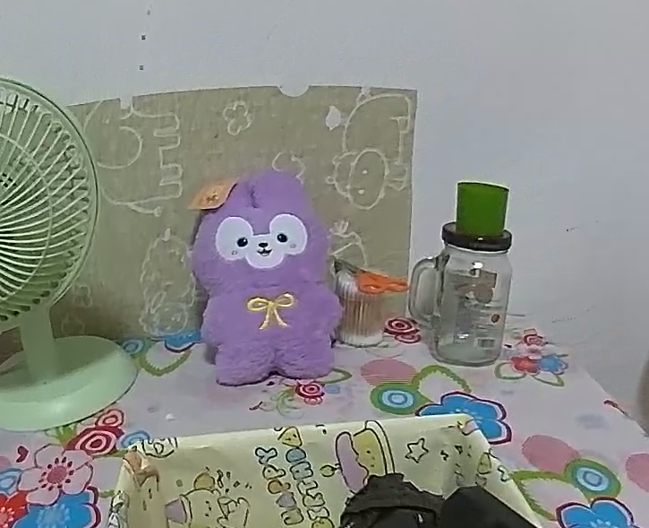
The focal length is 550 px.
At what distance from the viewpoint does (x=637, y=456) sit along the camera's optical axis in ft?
1.335

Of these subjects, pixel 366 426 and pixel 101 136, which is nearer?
pixel 366 426

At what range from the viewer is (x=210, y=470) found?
0.907 feet

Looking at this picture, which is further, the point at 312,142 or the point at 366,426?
the point at 312,142

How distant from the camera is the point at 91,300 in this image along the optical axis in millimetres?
613

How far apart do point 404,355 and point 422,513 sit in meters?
0.353

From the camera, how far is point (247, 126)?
0.596 m

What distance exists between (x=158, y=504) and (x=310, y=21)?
0.507 m

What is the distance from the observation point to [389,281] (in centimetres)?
56.7

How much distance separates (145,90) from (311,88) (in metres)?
0.179

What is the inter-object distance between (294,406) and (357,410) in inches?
2.28

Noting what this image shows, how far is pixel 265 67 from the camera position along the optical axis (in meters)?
0.581

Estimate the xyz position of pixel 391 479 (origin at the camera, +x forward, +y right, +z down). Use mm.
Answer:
(271, 36, 111)

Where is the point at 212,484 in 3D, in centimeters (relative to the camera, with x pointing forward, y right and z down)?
(27.8, -6.2, 11.8)

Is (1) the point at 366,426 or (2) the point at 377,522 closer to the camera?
(2) the point at 377,522

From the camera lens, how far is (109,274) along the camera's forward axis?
0.612 m

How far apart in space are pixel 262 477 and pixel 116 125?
440mm

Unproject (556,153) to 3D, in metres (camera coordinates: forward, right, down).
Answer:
(0.665, 0.294, -0.157)

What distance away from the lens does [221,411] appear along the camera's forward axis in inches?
18.84

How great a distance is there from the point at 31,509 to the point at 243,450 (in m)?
0.208

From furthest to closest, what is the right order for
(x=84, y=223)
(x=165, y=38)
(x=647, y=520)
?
1. (x=165, y=38)
2. (x=84, y=223)
3. (x=647, y=520)

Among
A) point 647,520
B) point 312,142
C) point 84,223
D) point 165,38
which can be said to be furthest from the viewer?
point 312,142

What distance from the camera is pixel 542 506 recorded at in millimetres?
352
